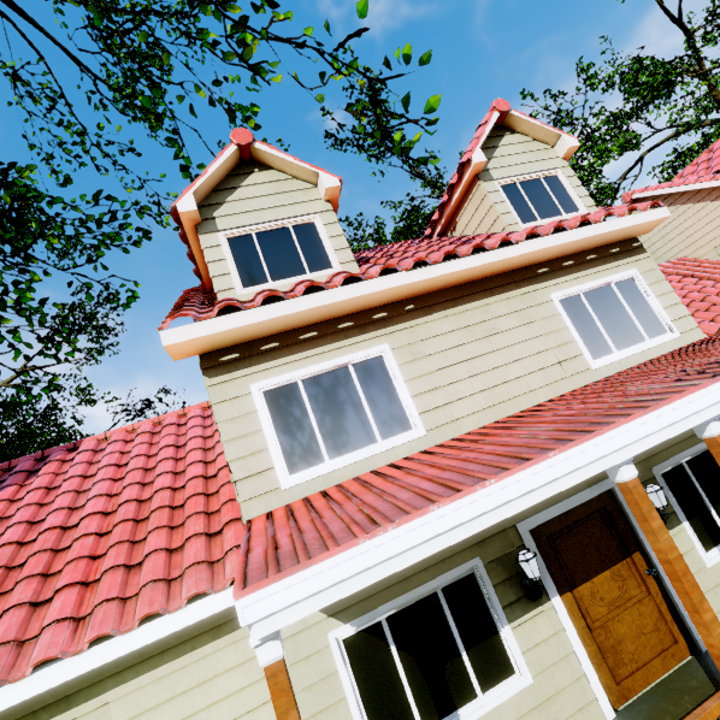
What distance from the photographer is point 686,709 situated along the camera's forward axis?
4.09 metres

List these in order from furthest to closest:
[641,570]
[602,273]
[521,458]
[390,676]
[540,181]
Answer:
[540,181] → [602,273] → [641,570] → [390,676] → [521,458]

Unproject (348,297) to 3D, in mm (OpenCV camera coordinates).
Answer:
(-155, -830, 5179)

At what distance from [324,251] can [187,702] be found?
6098 mm

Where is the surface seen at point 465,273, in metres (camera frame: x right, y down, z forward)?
(1.60, -1.31, 5.88)

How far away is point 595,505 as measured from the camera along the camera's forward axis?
530cm

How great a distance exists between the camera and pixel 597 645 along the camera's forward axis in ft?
15.3

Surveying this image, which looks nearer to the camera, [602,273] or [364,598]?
[364,598]

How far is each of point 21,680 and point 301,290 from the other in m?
5.15

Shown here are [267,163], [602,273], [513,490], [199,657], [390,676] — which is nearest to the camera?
[513,490]

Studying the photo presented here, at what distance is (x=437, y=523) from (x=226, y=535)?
11.3ft

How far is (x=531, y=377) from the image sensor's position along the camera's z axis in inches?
228

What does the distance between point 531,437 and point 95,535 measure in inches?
236

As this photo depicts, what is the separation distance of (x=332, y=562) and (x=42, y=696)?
4.43 metres

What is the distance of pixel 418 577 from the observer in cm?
455

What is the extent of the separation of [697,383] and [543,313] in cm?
262

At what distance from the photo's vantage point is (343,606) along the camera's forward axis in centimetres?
430

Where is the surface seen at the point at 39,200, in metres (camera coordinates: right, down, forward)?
(-8.30, -4.12, 10.04)

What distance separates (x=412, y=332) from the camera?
225 inches

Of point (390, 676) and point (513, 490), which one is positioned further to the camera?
point (390, 676)

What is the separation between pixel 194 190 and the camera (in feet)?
18.5

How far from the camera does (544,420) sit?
4415mm

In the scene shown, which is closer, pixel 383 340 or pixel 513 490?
pixel 513 490
